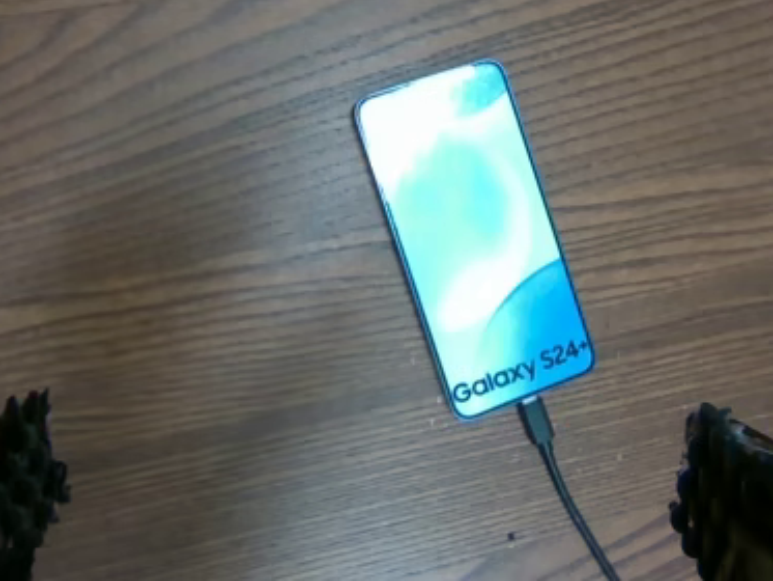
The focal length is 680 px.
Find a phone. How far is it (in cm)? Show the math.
Location: (438, 123)
Opposite edges: (424, 77), (526, 395)
Apparent size = √((526 − 424)² + (395 − 77)²) = 334 px
True size ≈ 15.7 cm
Depth = focal length × true size / apparent size = 680 × 15.7 / 334 = 32.0 cm
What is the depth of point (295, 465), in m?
0.31
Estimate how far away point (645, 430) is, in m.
0.34
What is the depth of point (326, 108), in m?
0.32
